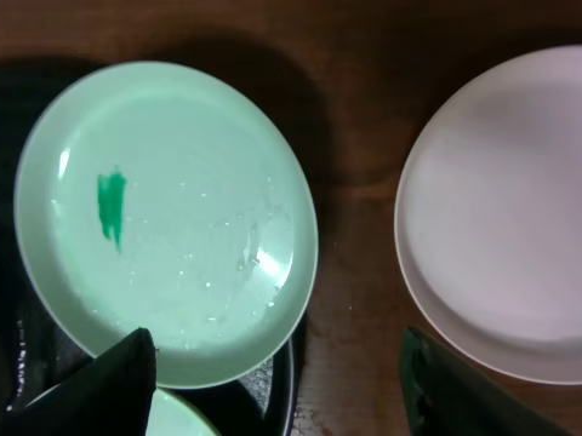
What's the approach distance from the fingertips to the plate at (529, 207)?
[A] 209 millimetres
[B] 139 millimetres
B
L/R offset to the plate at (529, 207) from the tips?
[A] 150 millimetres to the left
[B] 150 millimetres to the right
B
